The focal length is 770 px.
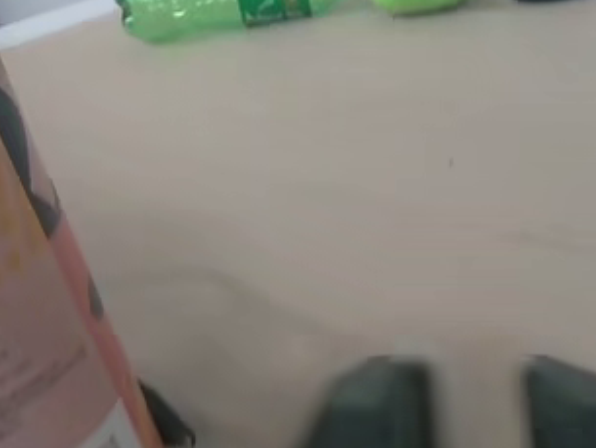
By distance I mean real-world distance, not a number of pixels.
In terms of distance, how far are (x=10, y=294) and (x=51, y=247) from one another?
13 millimetres

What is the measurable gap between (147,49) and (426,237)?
41.9 cm

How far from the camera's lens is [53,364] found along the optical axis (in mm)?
158

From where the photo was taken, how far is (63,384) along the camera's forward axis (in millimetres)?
159

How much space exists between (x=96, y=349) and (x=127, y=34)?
0.592m

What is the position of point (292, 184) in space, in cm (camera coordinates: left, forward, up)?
(0.2, 37.2, 1.8)

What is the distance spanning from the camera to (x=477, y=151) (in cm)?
36.4

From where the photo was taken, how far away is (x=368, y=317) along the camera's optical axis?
25.9cm

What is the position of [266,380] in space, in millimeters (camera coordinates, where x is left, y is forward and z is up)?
(10, 239, -49)

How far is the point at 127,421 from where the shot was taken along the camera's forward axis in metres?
0.177

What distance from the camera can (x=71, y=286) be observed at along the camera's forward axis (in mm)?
163

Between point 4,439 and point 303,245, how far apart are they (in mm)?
174

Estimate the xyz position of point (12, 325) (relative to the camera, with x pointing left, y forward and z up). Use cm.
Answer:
(5.3, 15.0, -1.9)

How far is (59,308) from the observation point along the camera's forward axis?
0.522 ft

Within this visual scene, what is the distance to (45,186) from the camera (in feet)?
0.526

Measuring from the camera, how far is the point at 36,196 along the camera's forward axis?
6.09 inches
